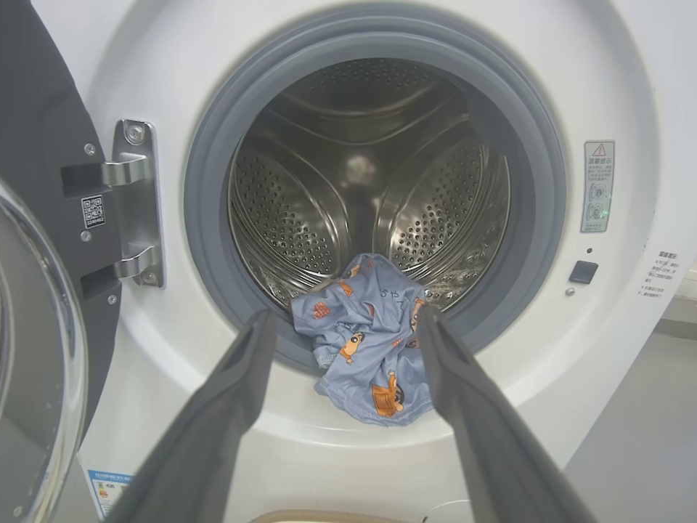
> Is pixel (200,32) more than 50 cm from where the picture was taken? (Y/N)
N
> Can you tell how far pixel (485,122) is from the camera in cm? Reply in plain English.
Maybe 29.0 cm.
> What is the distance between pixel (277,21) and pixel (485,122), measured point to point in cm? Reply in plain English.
Best guess: 17.9 cm.
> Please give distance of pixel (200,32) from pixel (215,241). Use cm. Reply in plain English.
roughly 15.3 cm
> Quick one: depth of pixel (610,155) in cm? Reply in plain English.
Roughly 27.3 cm from the viewpoint.
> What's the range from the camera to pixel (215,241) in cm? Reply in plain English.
Its depth is about 29.6 cm.
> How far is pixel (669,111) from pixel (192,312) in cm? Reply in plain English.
42.0 cm or so.
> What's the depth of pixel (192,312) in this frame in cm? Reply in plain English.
Close to 32.6 cm.
